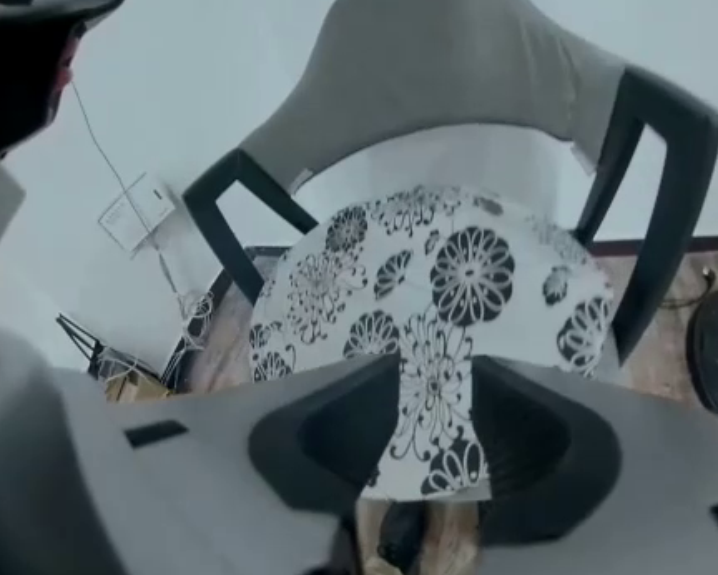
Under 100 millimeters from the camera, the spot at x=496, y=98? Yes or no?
no

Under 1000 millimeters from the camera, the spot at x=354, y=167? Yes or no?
yes

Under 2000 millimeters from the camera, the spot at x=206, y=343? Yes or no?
yes

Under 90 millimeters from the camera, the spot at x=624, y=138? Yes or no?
no

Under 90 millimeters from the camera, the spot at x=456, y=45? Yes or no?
no

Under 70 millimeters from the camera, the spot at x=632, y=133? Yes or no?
no

